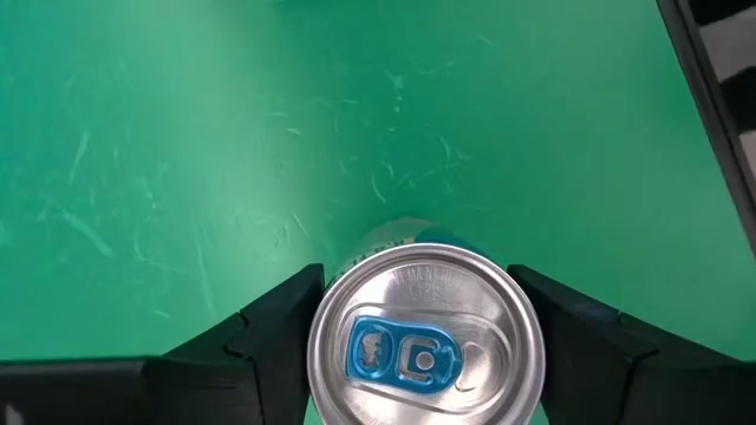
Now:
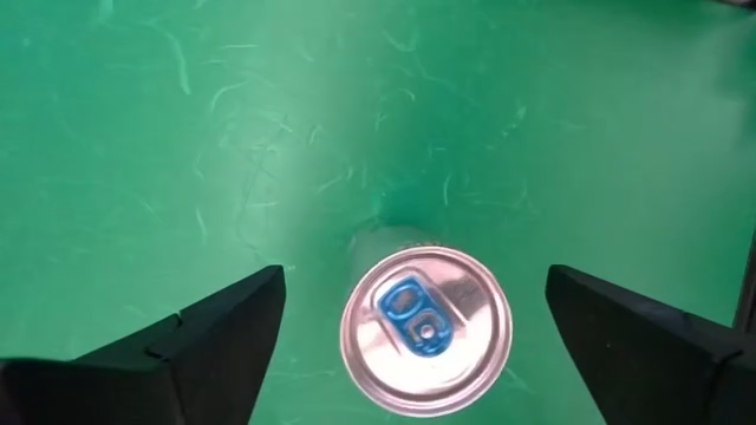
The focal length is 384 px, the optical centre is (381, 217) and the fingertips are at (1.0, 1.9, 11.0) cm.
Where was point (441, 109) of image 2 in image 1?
[329, 125]
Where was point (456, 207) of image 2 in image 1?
[396, 199]
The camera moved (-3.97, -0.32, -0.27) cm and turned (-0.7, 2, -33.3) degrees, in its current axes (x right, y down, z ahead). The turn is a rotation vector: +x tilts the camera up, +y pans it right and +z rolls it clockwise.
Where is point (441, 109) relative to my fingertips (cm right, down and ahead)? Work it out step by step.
Match in image 1: (329, 125)
Lens distortion: small
With the camera's turn undone = (329, 125) rotated by (0.7, -2, 33.3) degrees = (377, 103)
Disparity in x = 377 − 441 = -64 px
Pixels from centre = 377 − 381 = -4 px
Depth = (focal length × move right − pixels from centre × move ahead) ÷ disparity = (384 × (-3.97) − (-4) × (-0.27)) ÷ (-64) = (-1524.48 − 1.08) ÷ (-64) = -1525.56 ÷ (-64) = 23.8 cm
Right of the camera = (x − centre x) × depth ÷ focal length = (441 − 381) × 23.8 ÷ 384 = 3.7 cm
Down from the camera = (y − centre y) × depth ÷ focal length = (109 − 217) × 23.8 ÷ 384 = -6.7 cm
Offset = (right, down, depth) − fingertips = (3.7, -6.7, 23.8) − (1.0, 1.9, 11.0) = (2.7, -8.6, 12.8) cm
Between the fingers? no
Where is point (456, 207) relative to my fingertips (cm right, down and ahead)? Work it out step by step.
Match in image 1: (396, 199)
Lens distortion: small
With the camera's turn undone = (396, 199) rotated by (0.7, -2, 33.3) degrees = (392, 202)
Disparity in x = 392 − 456 = -64 px
Pixels from centre = 392 − 381 = 11 px
Depth = (focal length × move right − pixels from centre × move ahead) ÷ disparity = (384 × (-3.97) − 11 × (-0.27)) ÷ (-64) = (-1524.48 − (-2.97)) ÷ (-64) = -1521.51 ÷ (-64) = 23.8 cm
Right of the camera = (x − centre x) × depth ÷ focal length = (456 − 381) × 23.8 ÷ 384 = 4.6 cm
Down from the camera = (y − centre y) × depth ÷ focal length = (207 − 217) × 23.8 ÷ 384 = -0.6 cm
Offset = (right, down, depth) − fingertips = (4.6, -0.6, 23.8) − (1.0, 1.9, 11.0) = (3.6, -2.5, 12.8) cm
Between the fingers? no
